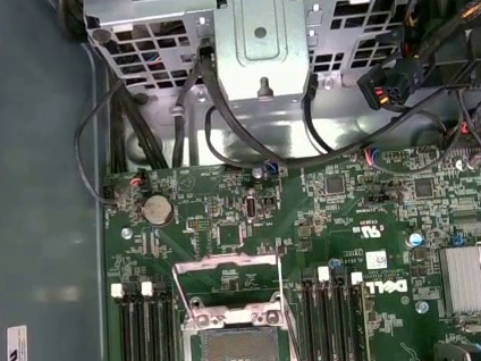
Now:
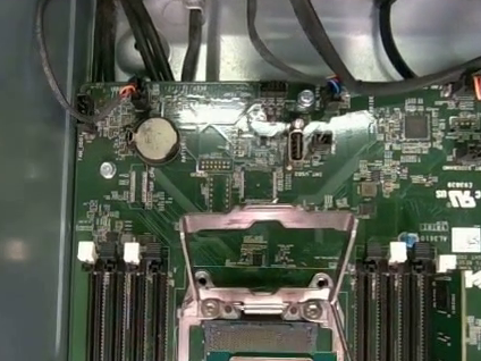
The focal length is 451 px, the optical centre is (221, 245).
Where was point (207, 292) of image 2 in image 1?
[198, 311]
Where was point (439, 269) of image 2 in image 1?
[352, 282]
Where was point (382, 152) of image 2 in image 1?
[313, 204]
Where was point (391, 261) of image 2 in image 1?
[320, 280]
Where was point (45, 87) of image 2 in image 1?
[82, 186]
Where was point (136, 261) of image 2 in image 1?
[150, 294]
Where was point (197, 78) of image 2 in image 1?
[183, 163]
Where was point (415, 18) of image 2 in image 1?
[333, 106]
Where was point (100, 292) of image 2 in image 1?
[128, 316]
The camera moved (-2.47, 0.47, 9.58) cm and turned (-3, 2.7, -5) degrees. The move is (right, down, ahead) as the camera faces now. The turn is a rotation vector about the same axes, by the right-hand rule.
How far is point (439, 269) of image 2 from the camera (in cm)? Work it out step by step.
Same point in image 1: (352, 282)
Lens distortion: small
Corrected for the turn = (352, 282) rotated by (3, -2.7, 5) degrees = (326, 268)
Disparity in x = 326 − 439 = -113 px
Pixels from centre = 326 − 221 = 105 px
Depth = (focal length × move right − pixels from centre × move ahead) / disparity = (451 × (-2.47) − 105 × 9.58) / (-113) = (-1113.97 − 1005.9) / (-113) = -2119.87 / (-113) = 18.8 cm
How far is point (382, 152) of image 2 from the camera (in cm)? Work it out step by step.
Same point in image 1: (313, 204)
Lens distortion: small
Corrected for the turn = (313, 204) rotated by (3, -2.7, 5) degrees = (296, 188)
Disparity in x = 296 − 382 = -86 px
Pixels from centre = 296 − 221 = 75 px
Depth = (focal length × move right − pixels from centre × move ahead) / disparity = (451 × (-2.47) − 75 × 9.58) / (-86) = (-1113.97 − 718.5) / (-86) = -1832.47 / (-86) = 21.3 cm
